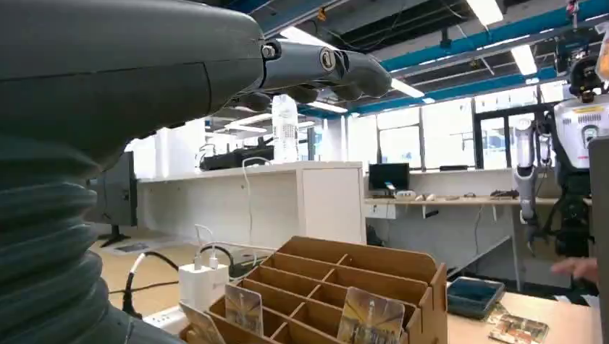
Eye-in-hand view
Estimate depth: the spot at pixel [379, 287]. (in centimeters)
27.4cm
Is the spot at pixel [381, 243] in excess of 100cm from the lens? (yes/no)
yes
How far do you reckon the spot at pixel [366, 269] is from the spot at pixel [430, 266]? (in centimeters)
6.2cm
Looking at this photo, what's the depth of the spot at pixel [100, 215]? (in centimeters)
122.6cm
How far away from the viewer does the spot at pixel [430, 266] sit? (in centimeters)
27.7cm
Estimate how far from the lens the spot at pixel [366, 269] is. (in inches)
12.1in
